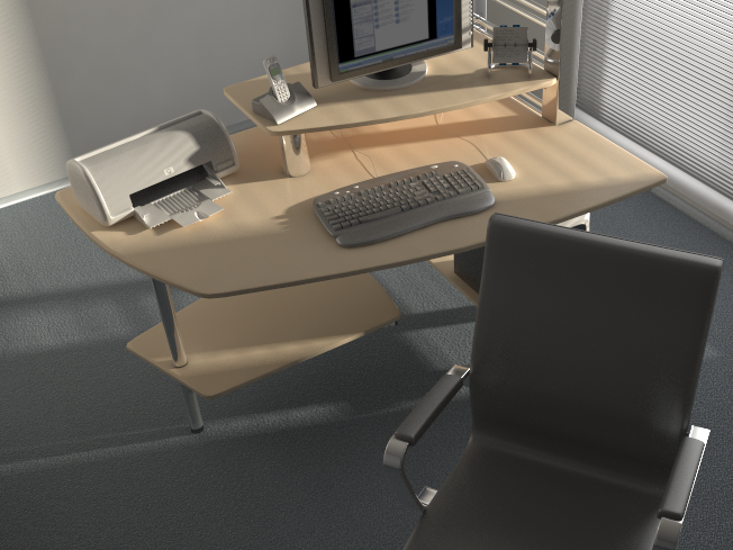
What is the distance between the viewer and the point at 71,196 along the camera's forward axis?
2.90 metres

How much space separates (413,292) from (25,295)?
1.45m

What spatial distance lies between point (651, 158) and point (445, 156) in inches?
61.3

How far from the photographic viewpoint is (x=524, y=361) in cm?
214

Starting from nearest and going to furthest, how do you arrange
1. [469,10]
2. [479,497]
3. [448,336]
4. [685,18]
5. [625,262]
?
[625,262] → [479,497] → [469,10] → [448,336] → [685,18]

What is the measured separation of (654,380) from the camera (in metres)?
2.03

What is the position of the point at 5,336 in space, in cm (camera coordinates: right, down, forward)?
(-128, 22, 358)

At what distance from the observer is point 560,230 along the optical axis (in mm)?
2055

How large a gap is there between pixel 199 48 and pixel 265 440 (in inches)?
80.0

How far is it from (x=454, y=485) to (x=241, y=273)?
2.54 feet

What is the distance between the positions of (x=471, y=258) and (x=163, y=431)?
45.0 inches

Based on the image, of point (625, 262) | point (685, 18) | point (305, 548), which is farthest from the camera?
point (685, 18)

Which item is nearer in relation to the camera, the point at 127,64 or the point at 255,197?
the point at 255,197

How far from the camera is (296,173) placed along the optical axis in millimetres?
2897

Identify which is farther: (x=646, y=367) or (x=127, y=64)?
(x=127, y=64)

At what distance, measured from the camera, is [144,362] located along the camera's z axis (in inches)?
135

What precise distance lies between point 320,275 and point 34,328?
1.54 metres

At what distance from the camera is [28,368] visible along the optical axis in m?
3.44

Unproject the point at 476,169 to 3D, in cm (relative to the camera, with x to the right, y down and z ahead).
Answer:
(32, -30, 287)

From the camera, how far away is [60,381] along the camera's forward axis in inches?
133

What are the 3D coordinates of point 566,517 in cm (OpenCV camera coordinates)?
(43, 52, 211)

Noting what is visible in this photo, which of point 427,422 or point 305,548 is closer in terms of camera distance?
point 427,422

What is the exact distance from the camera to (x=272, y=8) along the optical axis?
177 inches
